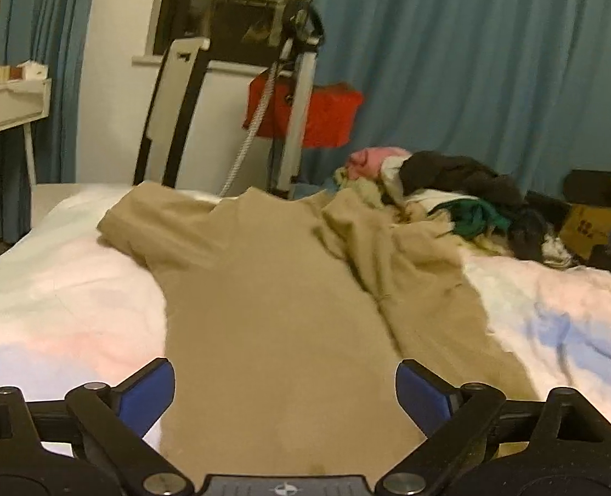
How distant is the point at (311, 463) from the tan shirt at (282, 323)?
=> 5.6 in.
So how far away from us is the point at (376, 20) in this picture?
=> 54.3 in.
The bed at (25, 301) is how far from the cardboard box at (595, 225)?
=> 74.9 in.
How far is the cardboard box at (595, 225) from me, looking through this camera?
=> 56.8 in.
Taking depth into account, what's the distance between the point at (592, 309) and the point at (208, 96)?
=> 58.5 in.
